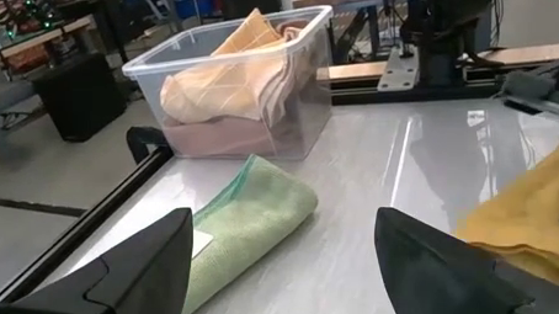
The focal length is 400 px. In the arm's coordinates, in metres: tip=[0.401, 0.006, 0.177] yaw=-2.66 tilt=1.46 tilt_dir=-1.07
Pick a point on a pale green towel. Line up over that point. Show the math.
Pale green towel: pixel (267, 202)
Where the gripper would land: below the image
Error right in the image ≈ -0.031 m
Error up in the image ≈ 0.242 m
Image right, in the arm's axes = (cos(yaw), sin(yaw)) = (cos(-2.66), sin(-2.66)) = (-0.886, -0.463)
Image up, in the arm's axes = (-sin(yaw), cos(yaw)) = (0.463, -0.886)
Move = error right × image right + error up × image up = -0.031 × (-0.886, -0.463) + 0.242 × (0.463, -0.886) = (0.140, -0.200) m
Target = tip + move = (0.401, 0.006) + (0.140, -0.200) = (0.541, -0.194) m
Length of the move = √(0.140² + (-0.200)²) = 0.244 m
Lined up already (within 0.02 m)? 0.244 ≥ 0.02, so no
